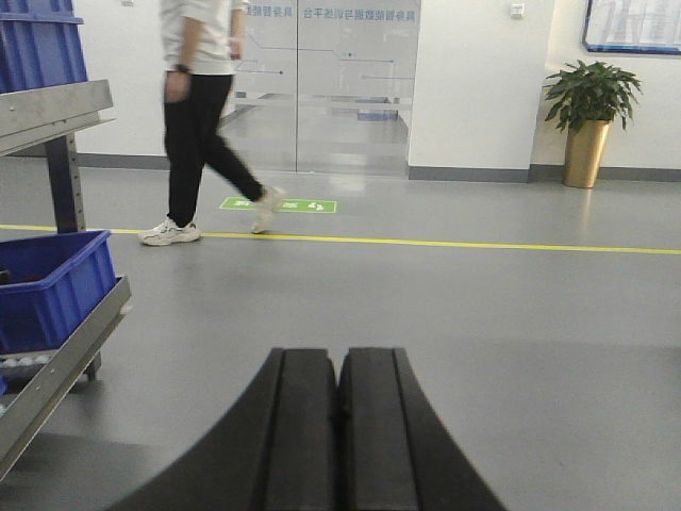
**What depth does the camera see the sloping metal rack at 64,357 at in m?**
1.12

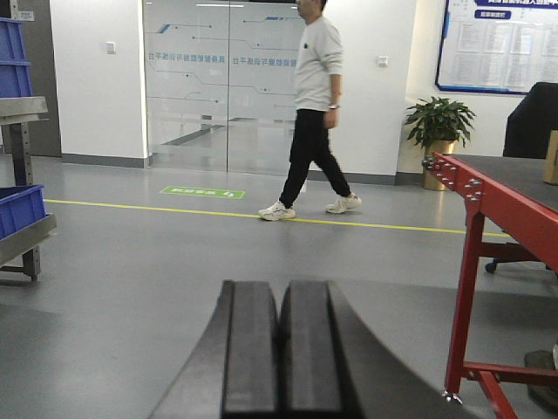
**What depth does the camera see the surface at 20,38 at in m?**
1.71

